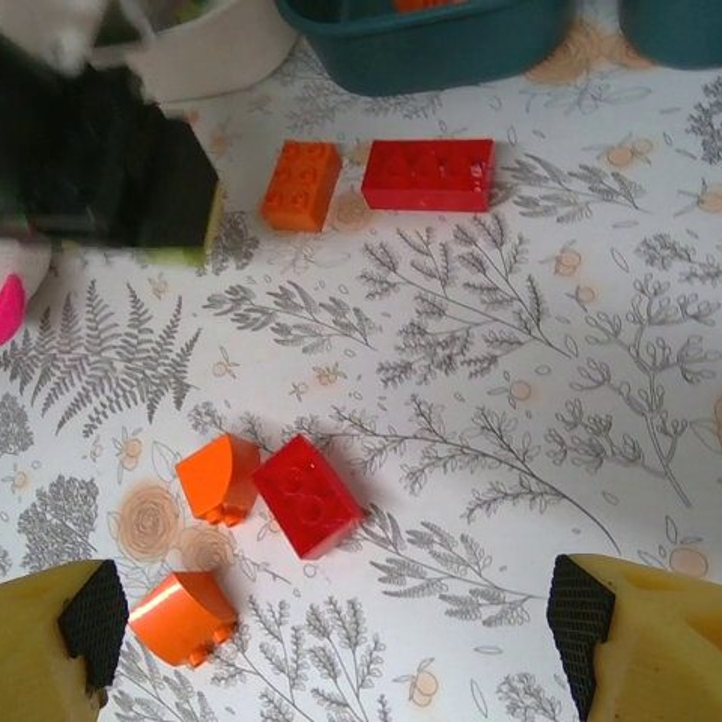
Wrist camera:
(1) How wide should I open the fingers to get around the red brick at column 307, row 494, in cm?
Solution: 3.4
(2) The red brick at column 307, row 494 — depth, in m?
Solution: 0.265
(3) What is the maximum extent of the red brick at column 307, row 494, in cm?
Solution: 5.1
